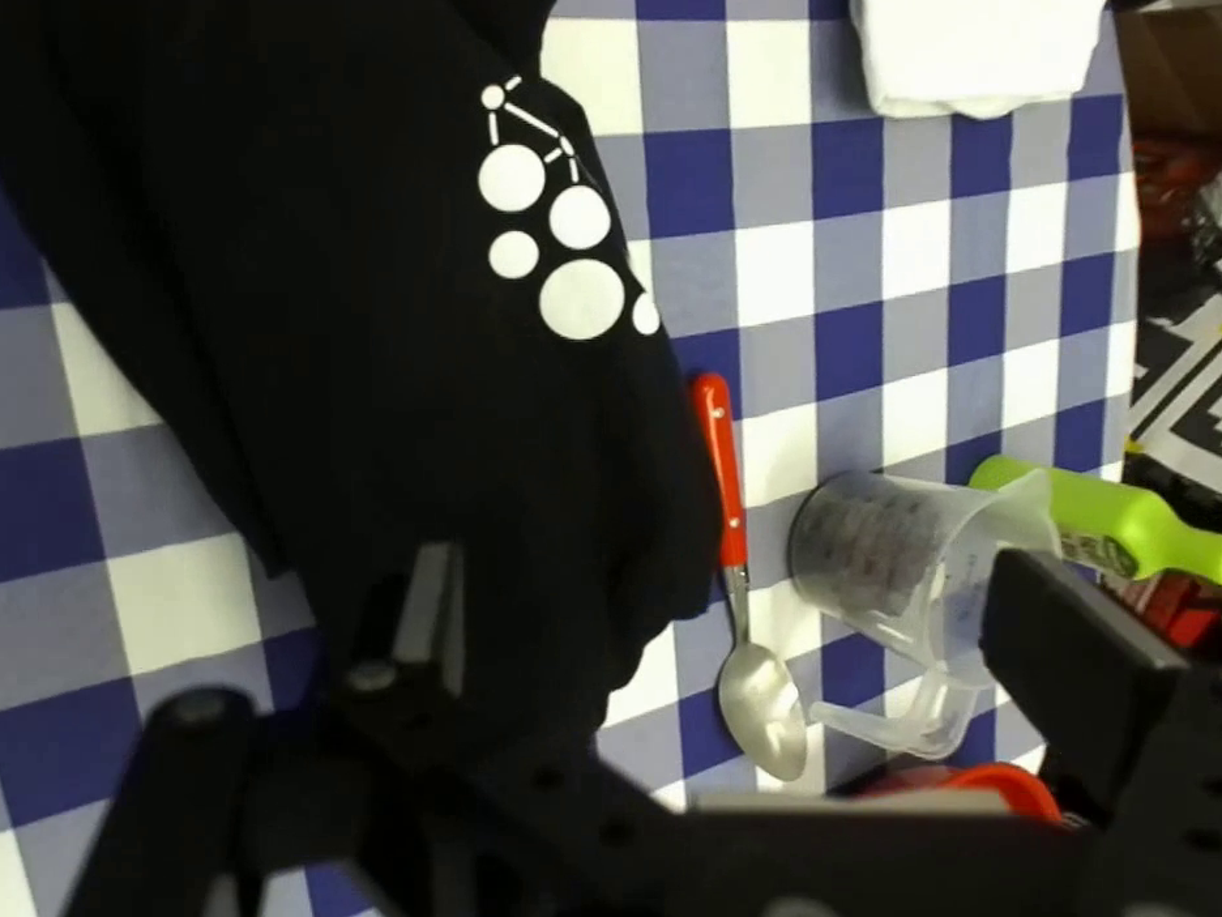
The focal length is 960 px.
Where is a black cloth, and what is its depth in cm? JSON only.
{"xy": [246, 141], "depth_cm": 25.5}
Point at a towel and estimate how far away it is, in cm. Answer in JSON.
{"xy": [977, 56], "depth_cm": 41.7}
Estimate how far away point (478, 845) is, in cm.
9.3
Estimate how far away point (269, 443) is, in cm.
27.4
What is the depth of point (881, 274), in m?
0.44
